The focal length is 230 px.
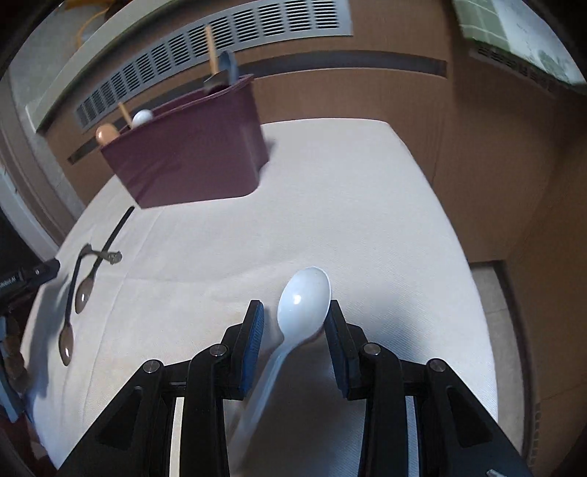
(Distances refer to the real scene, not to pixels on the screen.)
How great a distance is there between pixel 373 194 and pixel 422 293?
9.8cm

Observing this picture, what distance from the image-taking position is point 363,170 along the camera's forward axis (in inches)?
8.24

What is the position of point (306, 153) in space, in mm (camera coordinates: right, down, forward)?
(17, -111, 247)

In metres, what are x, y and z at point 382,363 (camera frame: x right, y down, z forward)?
(0.031, 0.040, 0.067)

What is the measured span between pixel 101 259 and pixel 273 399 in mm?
254

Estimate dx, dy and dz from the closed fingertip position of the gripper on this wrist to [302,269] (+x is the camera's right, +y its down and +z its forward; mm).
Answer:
(6, -23, 20)

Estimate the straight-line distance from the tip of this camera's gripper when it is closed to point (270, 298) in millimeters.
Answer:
19

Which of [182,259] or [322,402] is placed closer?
[322,402]

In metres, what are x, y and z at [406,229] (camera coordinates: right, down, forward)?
(0.086, -0.015, 0.155)

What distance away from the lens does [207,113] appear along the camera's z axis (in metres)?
0.14

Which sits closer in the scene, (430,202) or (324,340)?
(324,340)

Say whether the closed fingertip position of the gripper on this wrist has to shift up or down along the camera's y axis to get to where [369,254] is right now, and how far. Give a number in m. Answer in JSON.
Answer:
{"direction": "up", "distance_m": 0.033}

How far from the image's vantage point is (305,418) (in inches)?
3.59

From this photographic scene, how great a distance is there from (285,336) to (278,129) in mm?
296

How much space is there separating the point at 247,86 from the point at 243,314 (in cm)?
20.5

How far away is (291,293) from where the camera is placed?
129mm

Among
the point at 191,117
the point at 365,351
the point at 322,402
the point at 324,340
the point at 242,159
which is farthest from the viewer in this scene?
the point at 242,159

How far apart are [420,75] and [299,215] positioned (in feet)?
0.98

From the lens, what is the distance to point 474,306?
107 millimetres

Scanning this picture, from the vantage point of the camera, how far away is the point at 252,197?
8.26 inches

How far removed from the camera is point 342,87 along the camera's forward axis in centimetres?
26.5

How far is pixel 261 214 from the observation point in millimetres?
192

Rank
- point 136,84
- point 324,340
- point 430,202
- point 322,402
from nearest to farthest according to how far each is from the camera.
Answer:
point 322,402 < point 324,340 < point 430,202 < point 136,84

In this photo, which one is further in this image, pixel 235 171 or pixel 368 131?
pixel 368 131

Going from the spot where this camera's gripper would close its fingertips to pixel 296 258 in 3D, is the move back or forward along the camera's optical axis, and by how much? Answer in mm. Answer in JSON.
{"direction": "forward", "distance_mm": 27}

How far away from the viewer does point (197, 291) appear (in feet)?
0.50
